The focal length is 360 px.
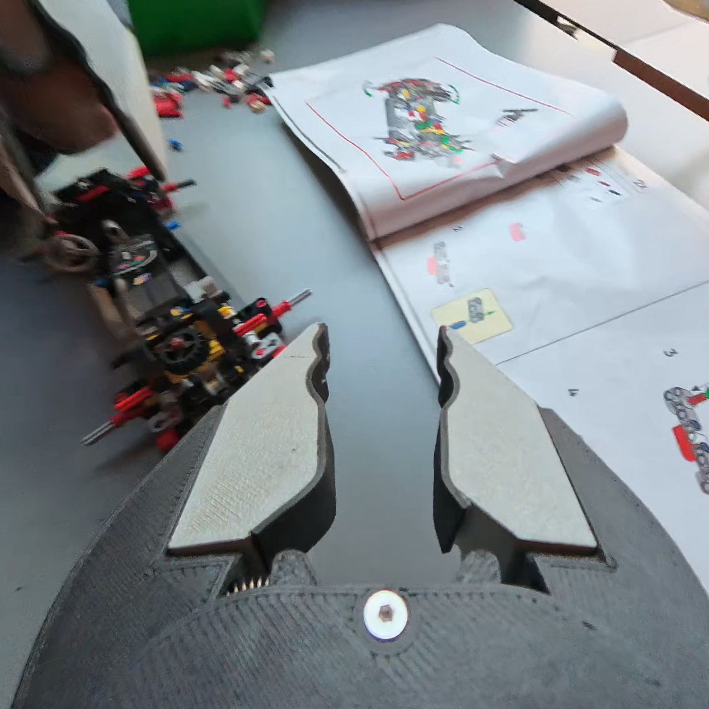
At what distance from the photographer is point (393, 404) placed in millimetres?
183

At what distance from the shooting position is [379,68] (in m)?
0.356

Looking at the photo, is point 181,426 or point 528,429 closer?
point 528,429

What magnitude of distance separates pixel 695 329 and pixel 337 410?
0.606ft

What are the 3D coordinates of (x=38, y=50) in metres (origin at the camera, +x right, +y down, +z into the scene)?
(-0.151, -0.147, 0.195)

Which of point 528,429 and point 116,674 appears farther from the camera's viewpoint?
point 528,429

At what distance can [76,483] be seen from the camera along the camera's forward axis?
0.197m

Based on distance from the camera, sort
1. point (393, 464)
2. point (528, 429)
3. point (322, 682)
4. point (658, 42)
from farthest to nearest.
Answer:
1. point (658, 42)
2. point (393, 464)
3. point (528, 429)
4. point (322, 682)

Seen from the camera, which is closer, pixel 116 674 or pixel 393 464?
pixel 116 674

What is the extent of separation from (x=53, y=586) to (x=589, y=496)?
22.2 cm

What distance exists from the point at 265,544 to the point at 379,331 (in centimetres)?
15.4

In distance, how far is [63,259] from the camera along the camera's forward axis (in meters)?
0.226

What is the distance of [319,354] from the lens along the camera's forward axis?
4.68 inches

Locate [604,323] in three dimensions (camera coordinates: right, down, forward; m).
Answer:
(0.131, -0.016, 0.180)

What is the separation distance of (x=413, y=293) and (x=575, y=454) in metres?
0.151

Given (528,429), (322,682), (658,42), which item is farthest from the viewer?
(658,42)

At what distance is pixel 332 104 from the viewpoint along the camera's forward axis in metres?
0.323

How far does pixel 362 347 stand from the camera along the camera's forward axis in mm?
205

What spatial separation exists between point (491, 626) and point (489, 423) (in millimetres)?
46

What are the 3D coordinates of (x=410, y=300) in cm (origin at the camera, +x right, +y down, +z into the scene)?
(3.4, -3.1, 21.2)

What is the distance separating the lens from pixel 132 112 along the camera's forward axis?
0.529ft

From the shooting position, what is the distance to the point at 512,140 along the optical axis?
23.9 cm

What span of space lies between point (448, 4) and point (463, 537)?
569mm
